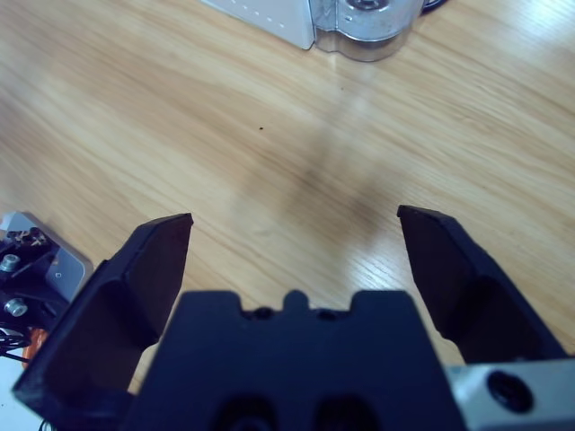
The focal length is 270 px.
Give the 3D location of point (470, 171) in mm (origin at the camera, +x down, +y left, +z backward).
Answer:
(-44, -136, -206)

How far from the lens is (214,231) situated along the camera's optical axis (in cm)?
24.2

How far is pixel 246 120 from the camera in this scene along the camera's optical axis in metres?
0.237

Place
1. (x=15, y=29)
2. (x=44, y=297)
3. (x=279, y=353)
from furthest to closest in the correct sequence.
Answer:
(x=15, y=29)
(x=44, y=297)
(x=279, y=353)

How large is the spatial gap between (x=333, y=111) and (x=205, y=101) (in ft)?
0.385

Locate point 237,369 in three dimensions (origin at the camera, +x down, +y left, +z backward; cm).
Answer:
(2.4, 1.0, -4.4)

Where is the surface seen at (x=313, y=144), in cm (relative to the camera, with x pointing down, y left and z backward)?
(-7.1, -1.5, -22.7)

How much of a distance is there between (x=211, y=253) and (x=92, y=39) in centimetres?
25.3

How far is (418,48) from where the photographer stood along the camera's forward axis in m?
0.212

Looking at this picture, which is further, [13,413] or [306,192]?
[13,413]

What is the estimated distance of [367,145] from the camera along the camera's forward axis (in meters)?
0.219

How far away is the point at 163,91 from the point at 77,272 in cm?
19.3

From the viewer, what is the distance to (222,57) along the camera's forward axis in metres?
0.240

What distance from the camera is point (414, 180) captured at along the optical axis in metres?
0.213

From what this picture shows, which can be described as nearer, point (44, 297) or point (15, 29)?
point (44, 297)

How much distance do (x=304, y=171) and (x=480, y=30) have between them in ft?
0.578

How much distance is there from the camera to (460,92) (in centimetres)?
20.7

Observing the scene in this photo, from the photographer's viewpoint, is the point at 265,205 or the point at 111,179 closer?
the point at 265,205

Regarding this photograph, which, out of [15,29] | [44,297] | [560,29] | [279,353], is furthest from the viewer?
[15,29]

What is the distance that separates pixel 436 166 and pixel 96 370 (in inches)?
9.15

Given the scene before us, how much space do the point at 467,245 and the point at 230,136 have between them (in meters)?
0.212

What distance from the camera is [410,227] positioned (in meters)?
0.110

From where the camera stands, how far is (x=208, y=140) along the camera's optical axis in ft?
0.796
